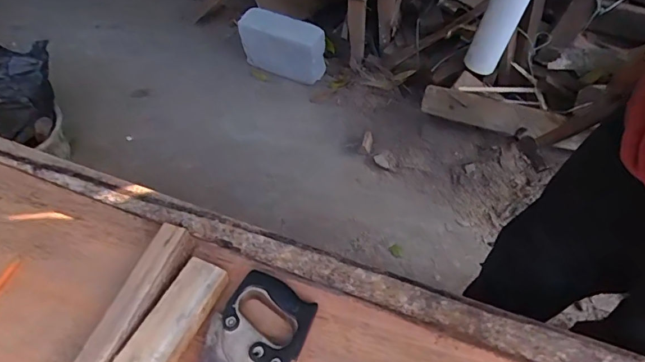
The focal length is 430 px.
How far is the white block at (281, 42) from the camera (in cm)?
149.7
